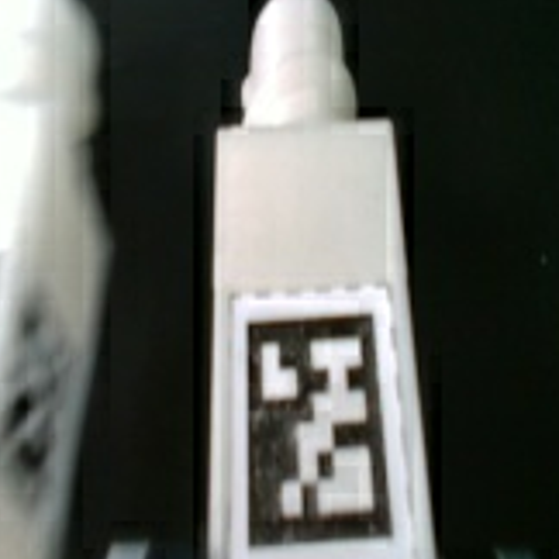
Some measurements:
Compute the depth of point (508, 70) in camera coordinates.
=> 6 inches
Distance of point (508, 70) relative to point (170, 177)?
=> 3 inches
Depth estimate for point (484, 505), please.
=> 4 inches
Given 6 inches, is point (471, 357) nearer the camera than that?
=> Yes
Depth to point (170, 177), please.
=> 5 inches
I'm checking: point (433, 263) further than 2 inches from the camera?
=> Yes
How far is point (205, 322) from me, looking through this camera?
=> 5 inches
